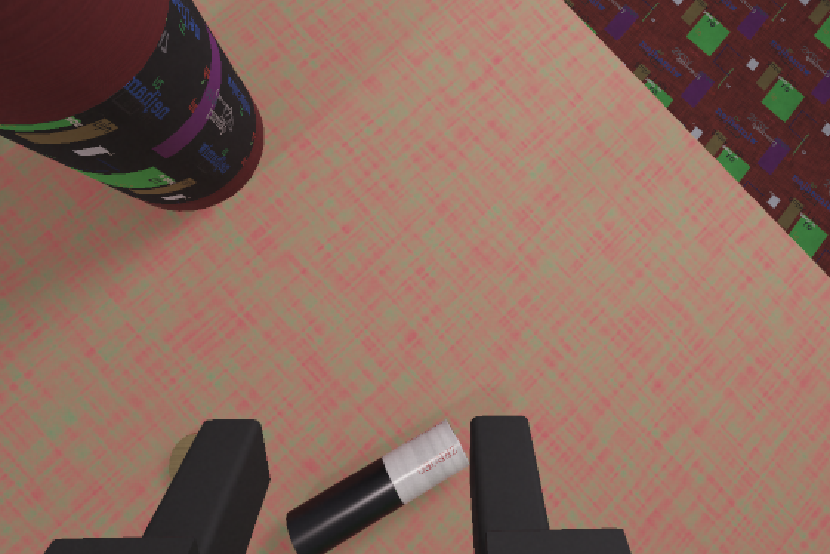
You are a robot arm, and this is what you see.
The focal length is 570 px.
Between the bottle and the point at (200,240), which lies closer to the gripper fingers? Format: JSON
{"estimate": "bottle"}
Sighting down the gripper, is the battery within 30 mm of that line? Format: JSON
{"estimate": false}
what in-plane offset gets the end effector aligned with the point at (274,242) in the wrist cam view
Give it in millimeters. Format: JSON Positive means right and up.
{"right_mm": -50, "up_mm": 2}
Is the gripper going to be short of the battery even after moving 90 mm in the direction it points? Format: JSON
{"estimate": false}
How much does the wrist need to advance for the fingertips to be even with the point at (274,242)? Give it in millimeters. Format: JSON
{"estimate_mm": 108}
